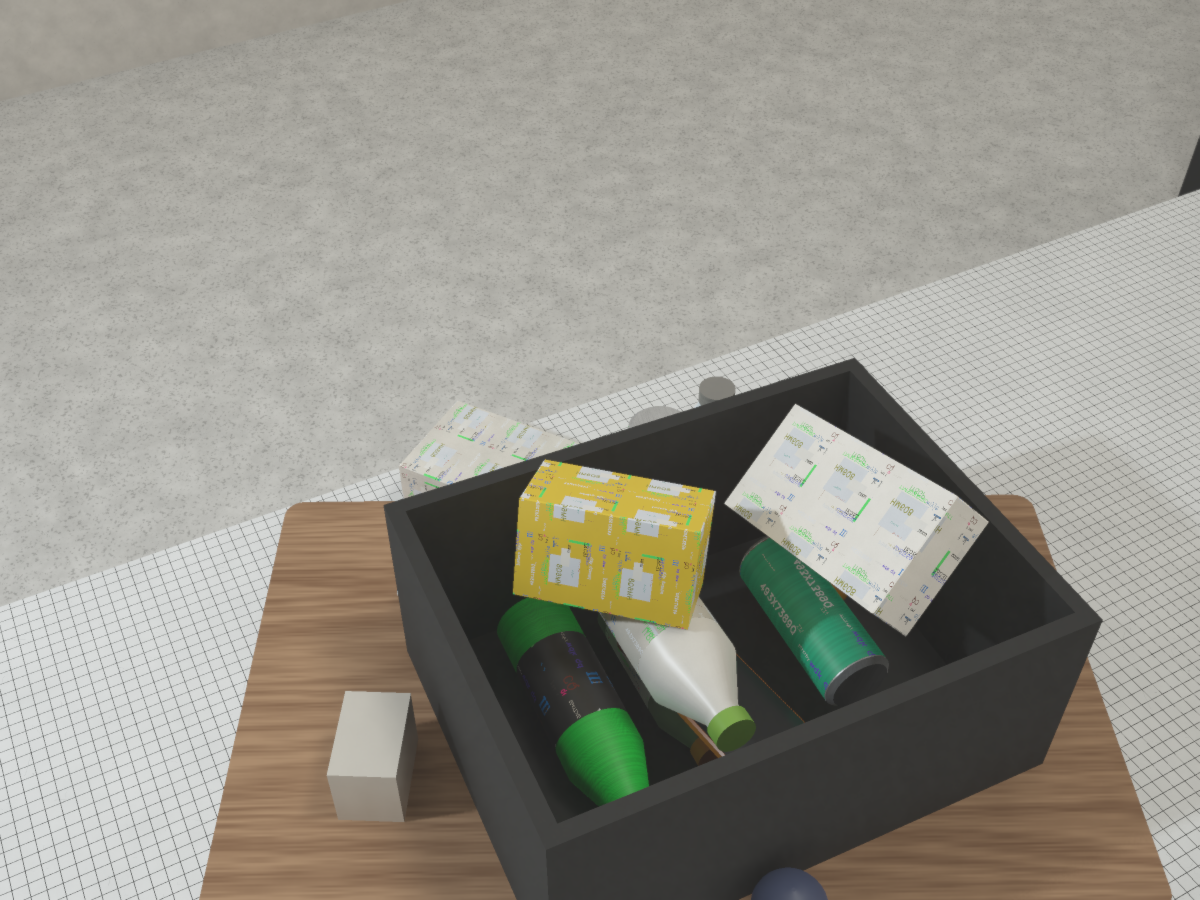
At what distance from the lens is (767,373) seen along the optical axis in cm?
130.6

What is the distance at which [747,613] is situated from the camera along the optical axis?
1077 mm

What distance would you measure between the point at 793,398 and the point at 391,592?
14.68 inches

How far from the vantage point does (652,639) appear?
2.959 feet

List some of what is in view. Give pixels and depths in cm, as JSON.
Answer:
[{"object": "bottle", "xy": [574, 700], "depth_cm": 94.0}, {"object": "box", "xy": [613, 543], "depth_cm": 87.7}]

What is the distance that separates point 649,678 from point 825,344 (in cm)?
55.2

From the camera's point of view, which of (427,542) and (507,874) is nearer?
(507,874)

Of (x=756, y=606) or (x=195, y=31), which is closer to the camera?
(x=756, y=606)

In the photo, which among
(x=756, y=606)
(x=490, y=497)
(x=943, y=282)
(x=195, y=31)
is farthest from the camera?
(x=195, y=31)

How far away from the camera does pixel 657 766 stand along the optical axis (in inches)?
38.19

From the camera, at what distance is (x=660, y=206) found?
274.0 centimetres

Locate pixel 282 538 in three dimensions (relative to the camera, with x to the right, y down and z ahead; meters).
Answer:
(-0.279, 0.078, 1.142)

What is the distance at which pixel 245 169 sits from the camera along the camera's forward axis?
2.85 m

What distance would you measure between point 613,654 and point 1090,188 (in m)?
2.16

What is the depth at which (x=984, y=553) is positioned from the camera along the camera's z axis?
3.091 ft

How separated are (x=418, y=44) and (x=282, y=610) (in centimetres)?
248.9

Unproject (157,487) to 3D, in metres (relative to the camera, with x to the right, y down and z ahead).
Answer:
(-0.727, 0.062, 2.132)

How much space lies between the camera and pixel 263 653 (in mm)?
1050
